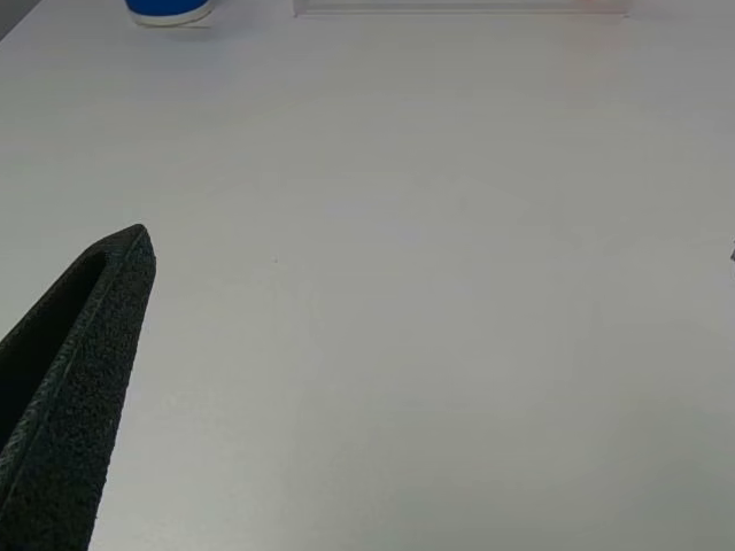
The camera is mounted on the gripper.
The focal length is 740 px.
(1) Could you figure out which of the surface at (288, 502) and the surface at (91, 69) is farther away?
Solution: surface at (91, 69)
(2) Am I right that the surface at (18, 525) is closer to the camera than the surface at (190, 136), or not? Answer yes or no.
Solution: Yes
(3) What distance is the surface at (233, 404) from the camera at in millimeters? Digits only.
Solution: 265
(4) Tell me the distance from the viewpoint to the surface at (490, 214). In millimeters, please. Digits only.
Solution: 344
(5) Estimate the real-world distance between the surface at (629, 5) and the surface at (190, 136). In millimeters, please. Digits only.
Solution: 339
(6) Please tell me the depth of the surface at (629, 5) as seen from the camera. In millimeters, please. Digits only.
Solution: 533
